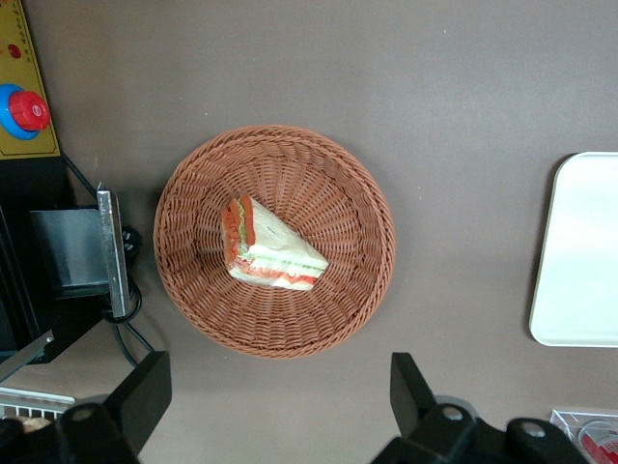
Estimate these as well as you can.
What is the distance that the fingertips are from the sandwich near <268, 249>? Use centimeters. Format: JSON Answer: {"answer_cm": 22.4}
How much more must the gripper move forward for its fingers to be level with the basket near <184, 203>? Use centimeters. Format: JSON Answer: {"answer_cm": 31.1}
Give me the side offset to the basket near <184, 203>, measured from the fingertips. Use centimeters. Format: JSON Positive means right. Answer: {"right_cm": -14.3}
Please report the up or down distance, in the wrist camera image, between the gripper's pointing line and the basket near <184, 203>. Use centimeters. Format: JSON Count up as positive. Answer: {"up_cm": 4.3}
